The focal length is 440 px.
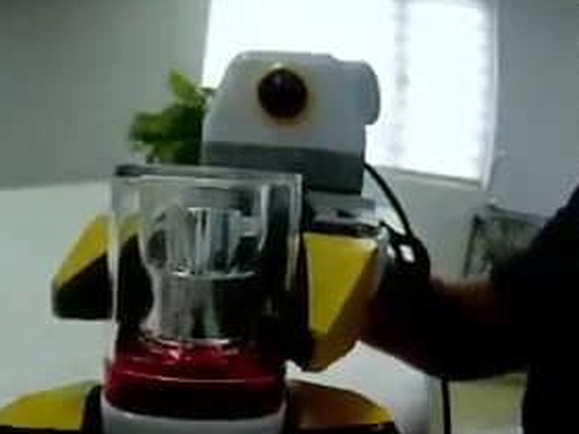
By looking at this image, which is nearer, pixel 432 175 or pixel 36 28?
pixel 432 175

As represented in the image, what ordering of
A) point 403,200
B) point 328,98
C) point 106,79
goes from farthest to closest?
point 106,79, point 403,200, point 328,98

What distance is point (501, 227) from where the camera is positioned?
2150 millimetres

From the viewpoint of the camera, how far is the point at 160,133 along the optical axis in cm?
109.7

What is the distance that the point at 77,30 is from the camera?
272.8 centimetres

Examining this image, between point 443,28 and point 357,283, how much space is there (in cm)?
262.4

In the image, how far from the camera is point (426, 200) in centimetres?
237.5

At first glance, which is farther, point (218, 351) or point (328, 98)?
point (328, 98)

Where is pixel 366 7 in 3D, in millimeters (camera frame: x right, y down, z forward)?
(512, -1218, 2399)

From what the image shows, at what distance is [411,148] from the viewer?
242.9cm

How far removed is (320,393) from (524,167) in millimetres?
2560

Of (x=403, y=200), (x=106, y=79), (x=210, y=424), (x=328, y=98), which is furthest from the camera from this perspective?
(x=106, y=79)

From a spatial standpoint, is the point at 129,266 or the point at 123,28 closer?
the point at 129,266

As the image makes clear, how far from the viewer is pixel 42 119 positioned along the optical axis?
2857mm

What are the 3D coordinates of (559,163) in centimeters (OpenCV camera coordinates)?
(159.8, -26.5, 220.2)

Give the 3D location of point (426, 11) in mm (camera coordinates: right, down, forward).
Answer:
(870, -1166, 2325)

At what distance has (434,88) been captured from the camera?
237.2 cm

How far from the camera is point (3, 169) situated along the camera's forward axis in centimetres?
298.0

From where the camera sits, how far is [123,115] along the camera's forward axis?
106.96 inches

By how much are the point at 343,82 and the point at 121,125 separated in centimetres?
281.8

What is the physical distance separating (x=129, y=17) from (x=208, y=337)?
3.092m

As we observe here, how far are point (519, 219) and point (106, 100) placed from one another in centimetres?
269.5

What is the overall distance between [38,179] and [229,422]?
133.99 inches
